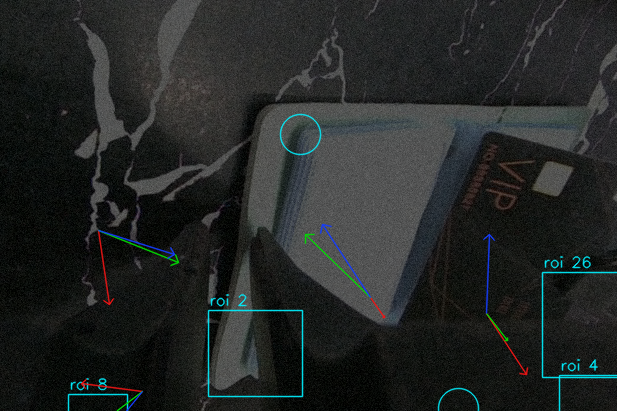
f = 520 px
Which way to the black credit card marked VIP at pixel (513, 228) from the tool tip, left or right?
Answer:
right
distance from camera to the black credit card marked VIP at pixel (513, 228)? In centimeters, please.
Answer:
17.5
